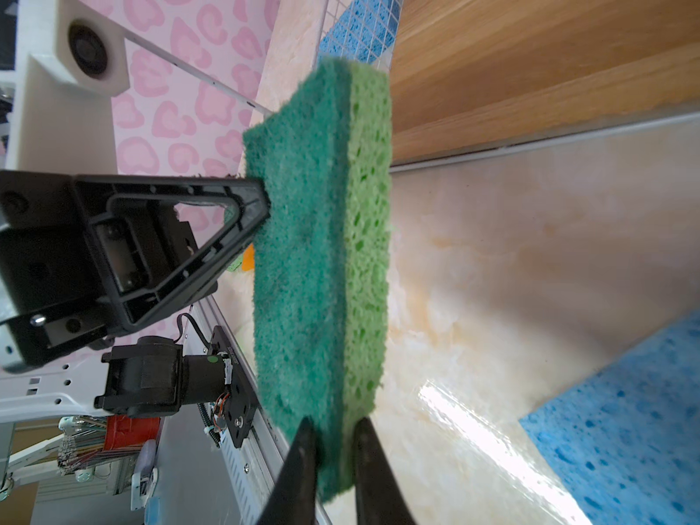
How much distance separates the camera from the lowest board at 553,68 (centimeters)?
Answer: 15.9
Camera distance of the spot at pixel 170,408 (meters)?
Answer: 0.356
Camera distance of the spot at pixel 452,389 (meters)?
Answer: 0.185
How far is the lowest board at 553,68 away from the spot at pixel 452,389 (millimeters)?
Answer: 175
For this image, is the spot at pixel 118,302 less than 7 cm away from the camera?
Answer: no
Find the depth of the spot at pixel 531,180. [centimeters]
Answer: 17.1
